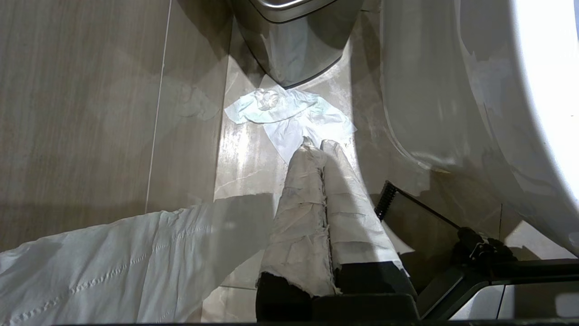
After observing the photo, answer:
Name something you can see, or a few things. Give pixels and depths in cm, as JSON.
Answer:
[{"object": "floor tissue", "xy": [289, 115], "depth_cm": 63.3}]

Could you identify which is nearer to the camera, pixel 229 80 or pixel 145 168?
pixel 145 168

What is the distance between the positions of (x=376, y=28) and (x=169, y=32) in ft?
1.568

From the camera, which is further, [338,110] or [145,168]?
[338,110]

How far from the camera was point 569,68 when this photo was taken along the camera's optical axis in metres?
0.206

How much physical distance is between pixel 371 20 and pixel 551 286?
58.7 centimetres

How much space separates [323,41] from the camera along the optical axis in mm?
479

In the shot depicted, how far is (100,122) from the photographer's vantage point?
0.264 m

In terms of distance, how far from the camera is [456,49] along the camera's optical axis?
30.7 centimetres

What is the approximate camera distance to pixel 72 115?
0.752 ft

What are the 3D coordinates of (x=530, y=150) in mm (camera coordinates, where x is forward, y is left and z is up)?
(217, -181, 15)

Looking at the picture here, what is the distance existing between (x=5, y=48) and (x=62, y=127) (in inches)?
2.50

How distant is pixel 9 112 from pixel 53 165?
0.164 ft

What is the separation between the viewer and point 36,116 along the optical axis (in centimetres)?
19.8

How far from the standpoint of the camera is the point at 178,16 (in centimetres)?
38.6

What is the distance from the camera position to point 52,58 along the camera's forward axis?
0.204 meters

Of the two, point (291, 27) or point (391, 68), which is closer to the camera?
point (291, 27)

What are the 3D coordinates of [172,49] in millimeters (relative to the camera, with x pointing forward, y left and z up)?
(380, 152, 158)
